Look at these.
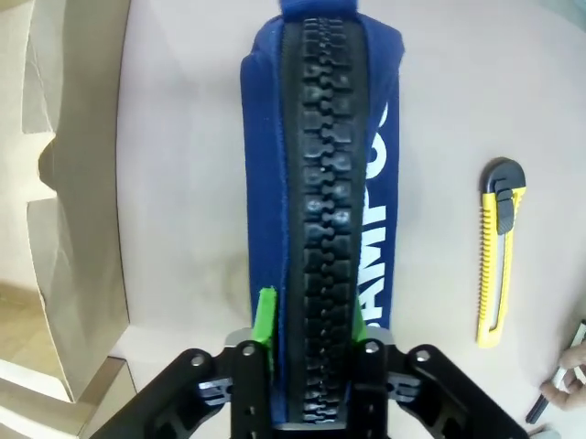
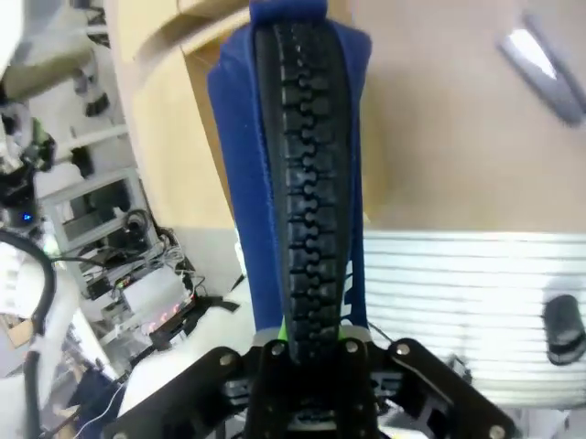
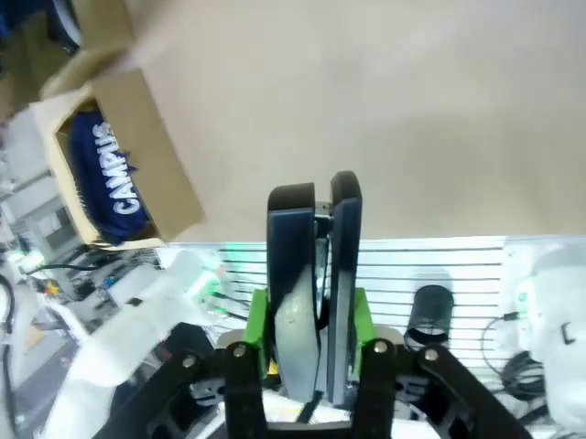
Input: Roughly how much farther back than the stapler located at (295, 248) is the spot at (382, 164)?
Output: approx. 0.189 m
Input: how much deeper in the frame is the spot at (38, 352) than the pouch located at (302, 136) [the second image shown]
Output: approx. 0.272 m
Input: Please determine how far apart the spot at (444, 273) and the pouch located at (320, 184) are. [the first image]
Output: approx. 0.147 m
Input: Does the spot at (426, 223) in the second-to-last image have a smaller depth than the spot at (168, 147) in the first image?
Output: nope
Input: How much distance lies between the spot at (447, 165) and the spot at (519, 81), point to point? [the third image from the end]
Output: approx. 0.085 m
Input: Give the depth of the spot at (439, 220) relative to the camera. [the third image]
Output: approx. 0.321 m
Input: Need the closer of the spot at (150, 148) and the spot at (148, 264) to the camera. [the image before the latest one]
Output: the spot at (150, 148)
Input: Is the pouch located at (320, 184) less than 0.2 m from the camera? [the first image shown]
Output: yep
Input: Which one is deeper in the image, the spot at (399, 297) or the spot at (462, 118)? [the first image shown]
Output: the spot at (399, 297)
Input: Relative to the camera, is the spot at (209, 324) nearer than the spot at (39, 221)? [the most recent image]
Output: yep
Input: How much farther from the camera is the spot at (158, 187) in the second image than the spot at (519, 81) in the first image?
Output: 0.339 m
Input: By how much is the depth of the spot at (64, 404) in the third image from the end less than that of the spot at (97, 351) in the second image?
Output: 1.507 m
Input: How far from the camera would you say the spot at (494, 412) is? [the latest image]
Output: approx. 0.077 m
